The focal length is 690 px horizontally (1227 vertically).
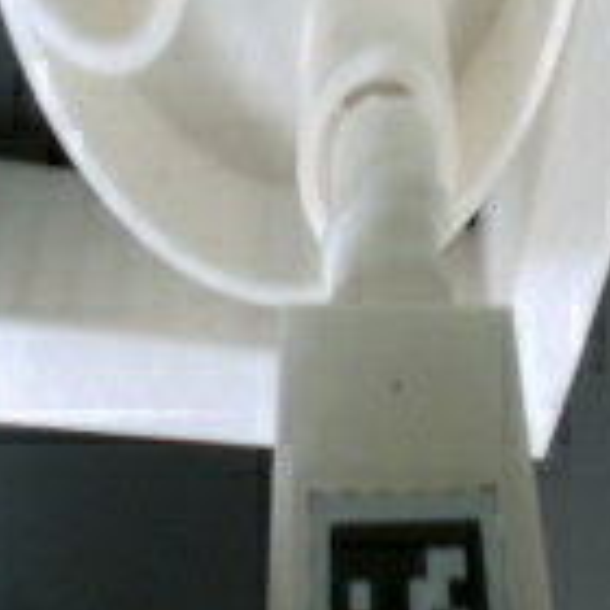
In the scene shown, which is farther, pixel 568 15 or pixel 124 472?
pixel 124 472

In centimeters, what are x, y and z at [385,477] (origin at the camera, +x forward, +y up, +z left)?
(7.7, -1.1, -0.9)

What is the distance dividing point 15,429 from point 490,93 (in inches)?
6.15

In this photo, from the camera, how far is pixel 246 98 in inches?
6.09

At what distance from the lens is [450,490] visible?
0.076 m

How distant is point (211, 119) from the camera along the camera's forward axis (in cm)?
15.6

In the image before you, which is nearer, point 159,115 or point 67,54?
point 67,54

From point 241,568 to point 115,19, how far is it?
0.146 meters

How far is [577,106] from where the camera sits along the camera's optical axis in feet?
0.428

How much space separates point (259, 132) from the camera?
15.9cm

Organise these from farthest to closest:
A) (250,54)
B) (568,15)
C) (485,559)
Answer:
(250,54) > (568,15) > (485,559)

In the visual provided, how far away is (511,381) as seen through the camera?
0.264ft

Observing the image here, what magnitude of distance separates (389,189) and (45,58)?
6.7 cm

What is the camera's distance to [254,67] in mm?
152

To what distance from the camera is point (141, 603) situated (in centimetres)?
25.9

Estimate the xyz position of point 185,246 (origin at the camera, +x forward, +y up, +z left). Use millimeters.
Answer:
(148, 7, 25)

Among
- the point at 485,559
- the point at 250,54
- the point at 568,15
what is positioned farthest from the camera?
the point at 250,54

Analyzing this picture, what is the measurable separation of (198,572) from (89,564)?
0.037 metres

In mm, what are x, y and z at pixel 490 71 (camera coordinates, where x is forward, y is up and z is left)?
(139, 27, -38)

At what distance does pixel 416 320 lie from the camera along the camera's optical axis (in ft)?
0.272

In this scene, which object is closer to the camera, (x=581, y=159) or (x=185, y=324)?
(x=581, y=159)

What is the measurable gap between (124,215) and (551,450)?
0.145m

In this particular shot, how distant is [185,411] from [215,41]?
5.0 cm
